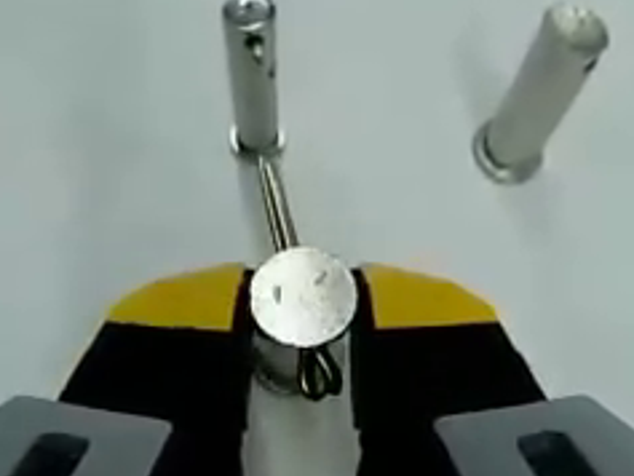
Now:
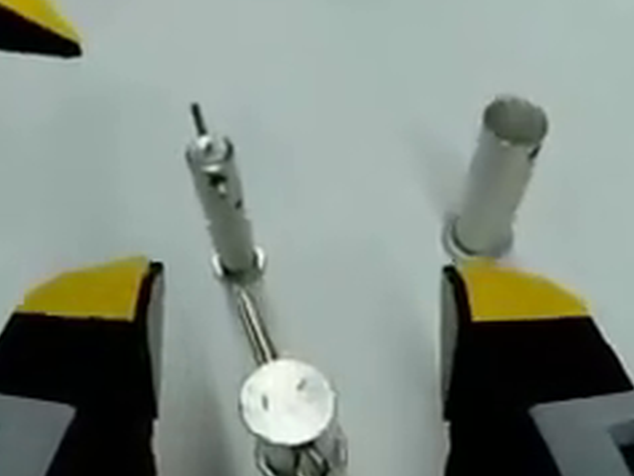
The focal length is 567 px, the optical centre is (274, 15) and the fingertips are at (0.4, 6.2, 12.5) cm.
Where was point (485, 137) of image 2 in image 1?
[540, 41]
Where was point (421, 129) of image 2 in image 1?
[464, 29]
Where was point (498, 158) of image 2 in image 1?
[551, 64]
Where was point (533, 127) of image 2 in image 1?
[593, 37]
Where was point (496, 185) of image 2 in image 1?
[540, 96]
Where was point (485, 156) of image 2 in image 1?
[537, 61]
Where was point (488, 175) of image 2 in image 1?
[535, 82]
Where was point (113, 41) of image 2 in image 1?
out of view
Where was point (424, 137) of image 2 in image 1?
[466, 37]
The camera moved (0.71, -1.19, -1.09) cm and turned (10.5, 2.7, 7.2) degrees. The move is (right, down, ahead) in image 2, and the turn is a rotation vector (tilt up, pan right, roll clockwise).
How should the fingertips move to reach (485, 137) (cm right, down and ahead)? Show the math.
Match in image 1: (540, 41)
Lens distortion: too large to triangulate
Depth ≈ 15.4 cm
Right of the camera ≈ 6.1 cm
Down from the camera ≈ 3.6 cm
From the fingertips = (right, down, depth) - fingertips = (6.1, 3.6, 15.4) - (0.4, 6.2, 12.5) = (5.7, -2.6, 2.9) cm
Between the fingers? no
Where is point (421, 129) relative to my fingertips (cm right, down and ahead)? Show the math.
Match in image 1: (464, 29)
Lens distortion: too large to triangulate
Depth ≈ 23.3 cm
Right of the camera ≈ 6.3 cm
Down from the camera ≈ 4.9 cm
From the fingertips = (right, down, depth) - fingertips = (6.3, 4.9, 23.3) - (0.4, 6.2, 12.5) = (5.9, -1.3, 10.8) cm
Between the fingers? no
